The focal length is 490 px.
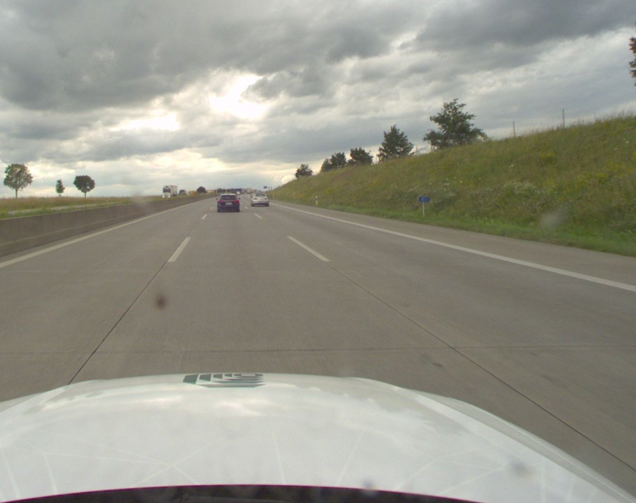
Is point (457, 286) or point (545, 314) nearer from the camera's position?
point (545, 314)

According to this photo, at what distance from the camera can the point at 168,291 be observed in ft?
24.0

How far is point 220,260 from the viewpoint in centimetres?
1085

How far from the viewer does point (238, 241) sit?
49.2 feet

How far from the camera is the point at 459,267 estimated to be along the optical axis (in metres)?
10.2

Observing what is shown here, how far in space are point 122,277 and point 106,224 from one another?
49.5 feet

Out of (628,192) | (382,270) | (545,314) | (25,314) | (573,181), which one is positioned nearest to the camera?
(25,314)

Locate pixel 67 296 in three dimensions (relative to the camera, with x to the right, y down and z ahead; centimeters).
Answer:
(-370, 69, 674)

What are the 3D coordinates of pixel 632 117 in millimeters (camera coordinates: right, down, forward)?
(15791, -7069, 28630)

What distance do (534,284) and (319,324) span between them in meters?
4.38

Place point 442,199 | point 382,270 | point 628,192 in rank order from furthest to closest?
point 442,199
point 628,192
point 382,270

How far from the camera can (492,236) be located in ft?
55.6

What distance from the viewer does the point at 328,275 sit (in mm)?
9020

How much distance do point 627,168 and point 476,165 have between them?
1505 centimetres

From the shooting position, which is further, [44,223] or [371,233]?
[371,233]

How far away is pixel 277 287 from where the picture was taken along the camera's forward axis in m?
7.86

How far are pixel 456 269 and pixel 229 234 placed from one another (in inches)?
377

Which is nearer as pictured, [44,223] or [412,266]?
[412,266]

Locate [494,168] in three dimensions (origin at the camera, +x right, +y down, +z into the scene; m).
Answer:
(10.67, -5.34, 33.39)

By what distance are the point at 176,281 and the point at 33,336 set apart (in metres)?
3.43

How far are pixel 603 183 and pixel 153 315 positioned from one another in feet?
66.6

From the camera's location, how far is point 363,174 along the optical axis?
66.7 meters

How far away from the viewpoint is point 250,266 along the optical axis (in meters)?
9.81
